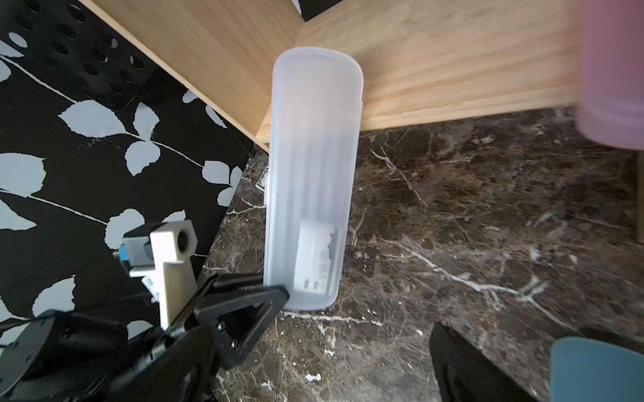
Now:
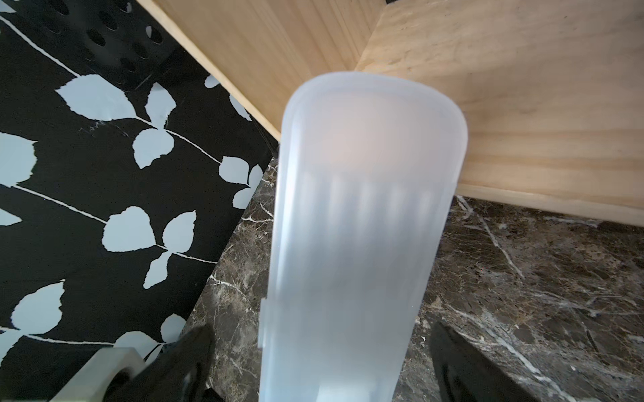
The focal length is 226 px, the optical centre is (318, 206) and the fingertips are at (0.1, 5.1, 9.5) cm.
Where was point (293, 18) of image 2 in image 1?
[232, 41]
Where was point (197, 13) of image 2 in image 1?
[164, 43]
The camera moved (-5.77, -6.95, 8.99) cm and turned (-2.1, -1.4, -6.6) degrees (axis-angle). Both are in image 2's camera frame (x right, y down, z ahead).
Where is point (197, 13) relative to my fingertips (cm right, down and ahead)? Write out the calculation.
Match in image 1: (164, 43)
Lens distortion: small
With the camera's turn undone = (164, 43) rotated by (2.1, 1.4, 6.6) degrees = (188, 16)
Disparity in x = 188 - 197 = -9 px, too small to triangulate
Depth ≈ 13.3 cm
Right of the camera ≈ -7.2 cm
Down from the camera ≈ -10.7 cm
From the fingertips = (right, down, depth) - fingertips = (-7.2, -10.7, 13.3) - (0.1, 5.1, 9.5) = (-7.3, -15.8, 3.8) cm
Between the fingers? no
